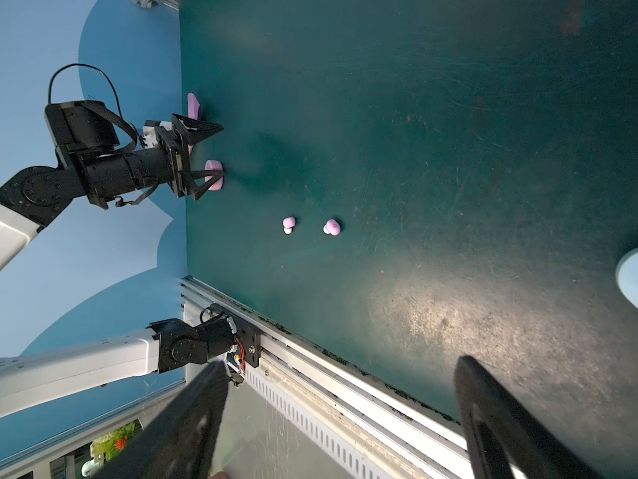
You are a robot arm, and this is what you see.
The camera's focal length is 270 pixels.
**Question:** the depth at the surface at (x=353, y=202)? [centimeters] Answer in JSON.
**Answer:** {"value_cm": 33.7}

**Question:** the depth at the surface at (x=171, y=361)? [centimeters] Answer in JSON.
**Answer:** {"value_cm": 46.4}

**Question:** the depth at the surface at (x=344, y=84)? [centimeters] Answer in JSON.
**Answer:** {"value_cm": 32.8}

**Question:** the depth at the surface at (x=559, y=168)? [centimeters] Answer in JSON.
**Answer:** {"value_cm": 19.2}

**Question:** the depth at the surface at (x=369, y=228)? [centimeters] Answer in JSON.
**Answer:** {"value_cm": 32.3}

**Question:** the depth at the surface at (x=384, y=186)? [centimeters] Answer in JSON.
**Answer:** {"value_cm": 30.2}

